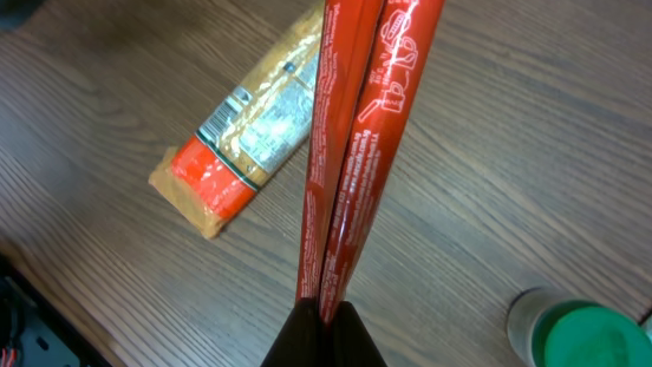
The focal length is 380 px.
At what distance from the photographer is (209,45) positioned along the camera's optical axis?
405 millimetres

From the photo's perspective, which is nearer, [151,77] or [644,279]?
[644,279]

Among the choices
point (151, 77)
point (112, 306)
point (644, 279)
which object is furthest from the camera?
point (151, 77)

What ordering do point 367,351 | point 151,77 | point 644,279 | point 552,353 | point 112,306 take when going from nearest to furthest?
1. point 367,351
2. point 552,353
3. point 644,279
4. point 112,306
5. point 151,77

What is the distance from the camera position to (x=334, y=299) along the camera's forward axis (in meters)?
0.079

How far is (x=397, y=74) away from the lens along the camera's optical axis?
0.070m

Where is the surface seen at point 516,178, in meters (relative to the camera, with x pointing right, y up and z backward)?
(0.170, 0.004, -0.337)

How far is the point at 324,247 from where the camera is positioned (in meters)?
0.077

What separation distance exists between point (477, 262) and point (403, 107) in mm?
299

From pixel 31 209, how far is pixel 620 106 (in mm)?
595

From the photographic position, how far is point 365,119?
7.1 cm

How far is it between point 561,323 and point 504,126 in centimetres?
17.5

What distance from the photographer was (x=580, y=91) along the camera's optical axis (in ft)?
1.110

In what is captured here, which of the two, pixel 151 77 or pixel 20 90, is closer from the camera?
pixel 151 77

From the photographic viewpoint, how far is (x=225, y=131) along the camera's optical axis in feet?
1.165

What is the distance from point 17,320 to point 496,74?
1.688 feet

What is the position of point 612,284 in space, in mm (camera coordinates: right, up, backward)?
(238, -84, -314)

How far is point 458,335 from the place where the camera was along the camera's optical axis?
0.328 m

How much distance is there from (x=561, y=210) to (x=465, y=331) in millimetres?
133

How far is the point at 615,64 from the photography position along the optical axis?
33.6cm

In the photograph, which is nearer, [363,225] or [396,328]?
[363,225]

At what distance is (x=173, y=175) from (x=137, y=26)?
7.45 inches

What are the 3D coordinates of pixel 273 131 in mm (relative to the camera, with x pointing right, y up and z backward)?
(-47, 47, -348)
